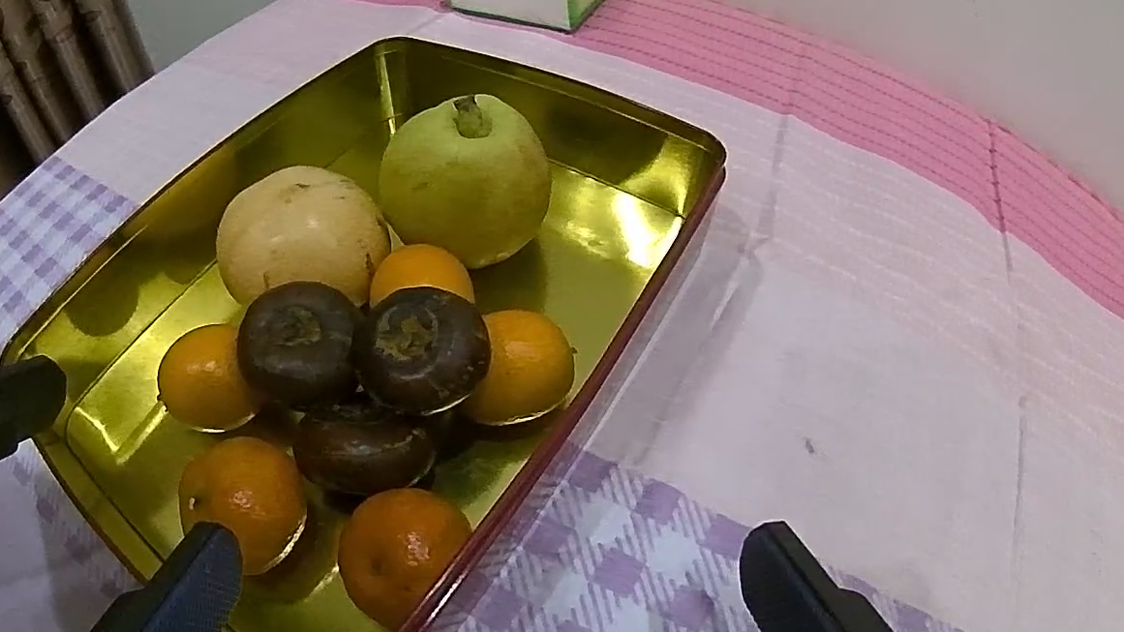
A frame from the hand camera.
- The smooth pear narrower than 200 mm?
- Yes
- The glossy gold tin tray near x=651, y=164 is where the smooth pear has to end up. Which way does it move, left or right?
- Right
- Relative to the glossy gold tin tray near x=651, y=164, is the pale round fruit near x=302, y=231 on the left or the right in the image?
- Left
